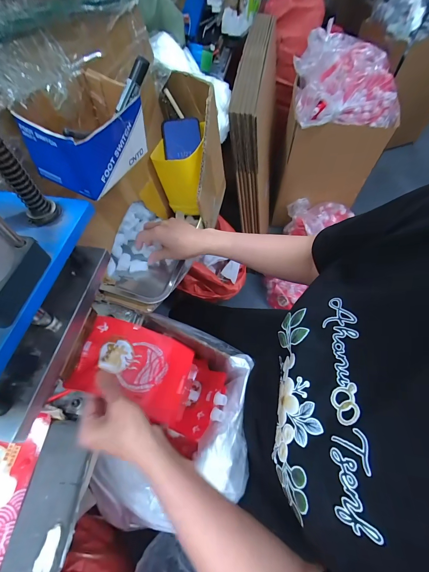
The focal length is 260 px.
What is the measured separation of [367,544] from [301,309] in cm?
19.7

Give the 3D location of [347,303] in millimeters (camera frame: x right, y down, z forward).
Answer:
(136, 18, 261)

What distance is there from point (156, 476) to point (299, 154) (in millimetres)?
1244

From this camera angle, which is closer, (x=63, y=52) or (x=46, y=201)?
(x=46, y=201)

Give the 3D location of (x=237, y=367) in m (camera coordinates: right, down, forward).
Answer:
(0.049, 0.170, 0.536)

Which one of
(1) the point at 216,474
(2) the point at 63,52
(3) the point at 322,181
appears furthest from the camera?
(3) the point at 322,181

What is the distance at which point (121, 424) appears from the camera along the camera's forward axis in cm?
28.2

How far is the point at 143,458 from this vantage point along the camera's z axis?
26.8cm

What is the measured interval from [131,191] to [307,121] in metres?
0.87

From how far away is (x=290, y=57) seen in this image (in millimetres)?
1431

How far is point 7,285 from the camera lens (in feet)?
0.67

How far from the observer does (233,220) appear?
4.597 ft

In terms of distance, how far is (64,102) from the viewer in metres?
0.30

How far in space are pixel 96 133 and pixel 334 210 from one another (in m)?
1.18

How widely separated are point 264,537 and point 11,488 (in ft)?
1.00

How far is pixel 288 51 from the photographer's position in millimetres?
1406

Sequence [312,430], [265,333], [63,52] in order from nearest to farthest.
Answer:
1. [312,430]
2. [63,52]
3. [265,333]

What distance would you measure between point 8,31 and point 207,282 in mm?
841

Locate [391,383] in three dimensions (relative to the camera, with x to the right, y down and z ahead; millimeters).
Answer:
(141, 77, 204)

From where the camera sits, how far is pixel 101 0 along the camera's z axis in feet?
1.07

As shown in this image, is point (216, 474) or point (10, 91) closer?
point (10, 91)

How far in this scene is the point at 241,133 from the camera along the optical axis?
725 mm

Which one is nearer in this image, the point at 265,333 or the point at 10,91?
the point at 10,91
